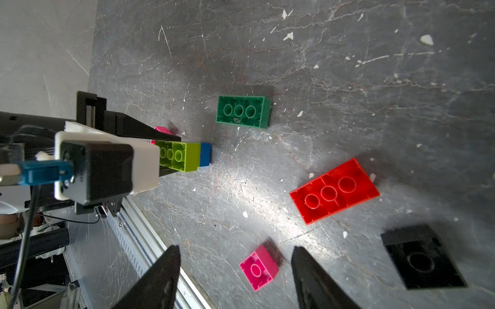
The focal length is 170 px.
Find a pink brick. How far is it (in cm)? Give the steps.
Pixel: (258, 266)
Opposite edges: (246, 276), (272, 259)
Span in the image = √((272 - 246)² + (276 - 259)²) = 31 px
Physical span ≈ 3.8 cm
Depth = focal length · physical span / span in the image = 170 · 3.8 / 31 = 20.8 cm
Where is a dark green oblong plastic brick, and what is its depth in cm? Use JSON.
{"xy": [241, 111], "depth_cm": 21.3}
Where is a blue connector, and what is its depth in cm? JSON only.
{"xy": [38, 172], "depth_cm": 8.5}
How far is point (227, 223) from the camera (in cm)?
25.1
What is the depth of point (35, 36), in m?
0.489
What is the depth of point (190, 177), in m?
0.291
